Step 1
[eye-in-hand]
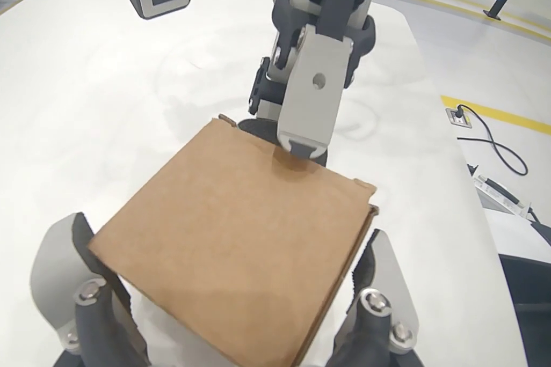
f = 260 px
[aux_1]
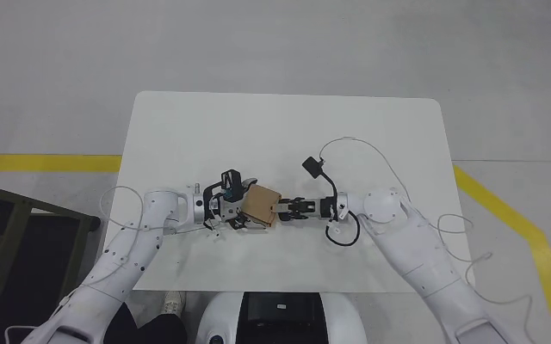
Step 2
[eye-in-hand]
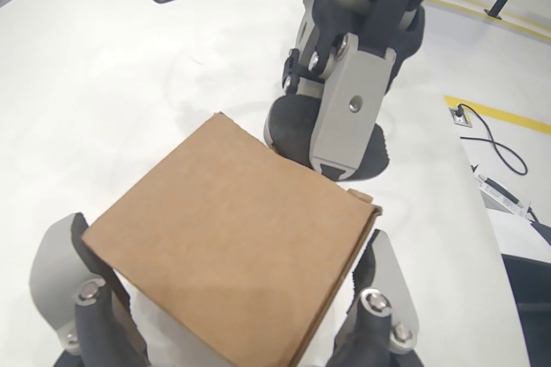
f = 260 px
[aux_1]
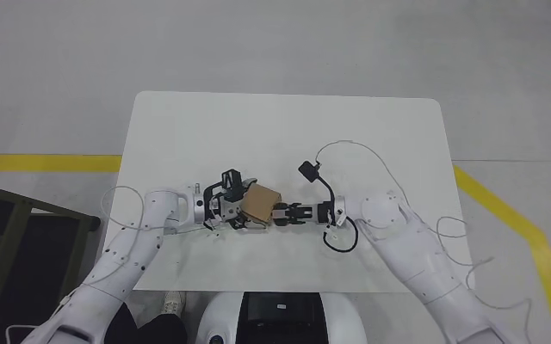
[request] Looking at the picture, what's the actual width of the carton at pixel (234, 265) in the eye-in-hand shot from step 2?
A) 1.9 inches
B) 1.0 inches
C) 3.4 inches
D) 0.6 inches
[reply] C
